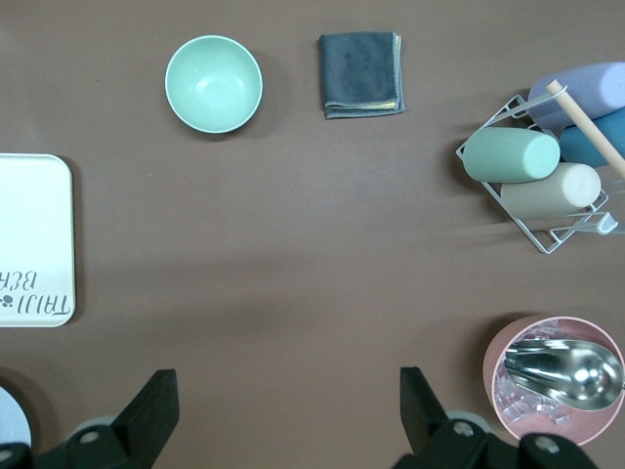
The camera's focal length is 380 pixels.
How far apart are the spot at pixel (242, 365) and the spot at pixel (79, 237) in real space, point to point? Approximately 12.8 in.
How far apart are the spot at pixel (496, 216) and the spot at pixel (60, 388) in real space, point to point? Approximately 29.7 in.
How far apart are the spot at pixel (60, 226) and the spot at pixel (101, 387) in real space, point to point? Approximately 10.4 in.
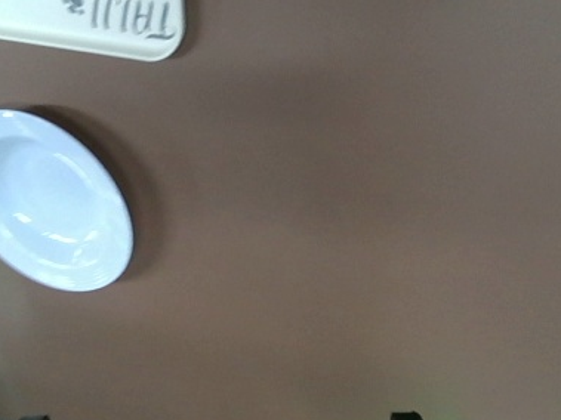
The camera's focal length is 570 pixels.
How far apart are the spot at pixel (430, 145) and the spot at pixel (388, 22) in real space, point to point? Approximately 4.0 in.
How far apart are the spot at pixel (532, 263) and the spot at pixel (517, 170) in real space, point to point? Approximately 3.5 in.
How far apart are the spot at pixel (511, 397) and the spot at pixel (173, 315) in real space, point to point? Approximately 14.5 in.
